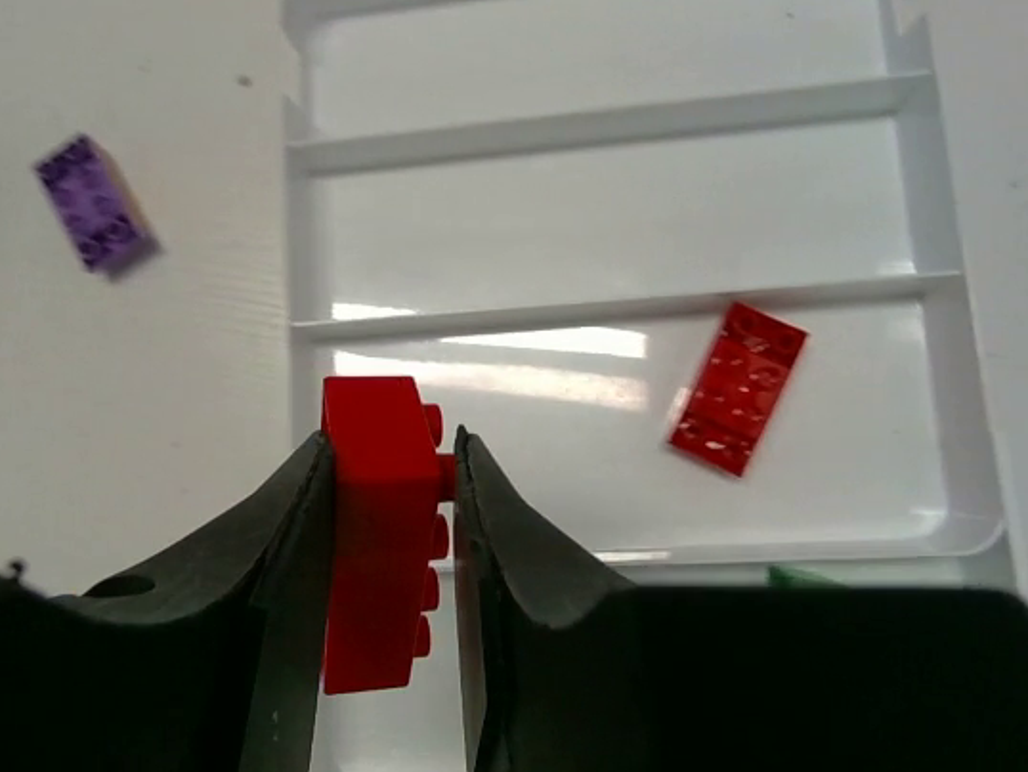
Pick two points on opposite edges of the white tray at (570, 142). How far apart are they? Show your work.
Real span ≈ 27.4 cm
Edges: (294, 311), (954, 216)
Span in the image = sqrt((954 - 294)^2 + (311 - 216)^2) = 667 px
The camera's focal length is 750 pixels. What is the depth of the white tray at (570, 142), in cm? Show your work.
Depth = focal length * real span / span in the image = 750 * 27.4 / 667 = 30.8 cm
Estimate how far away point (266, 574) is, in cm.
8.2
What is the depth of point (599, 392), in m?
0.323
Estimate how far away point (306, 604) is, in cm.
10.2
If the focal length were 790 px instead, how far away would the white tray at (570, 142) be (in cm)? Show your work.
Depth = focal length * real span / span in the image = 790 * 27.4 / 667 = 32.5 cm
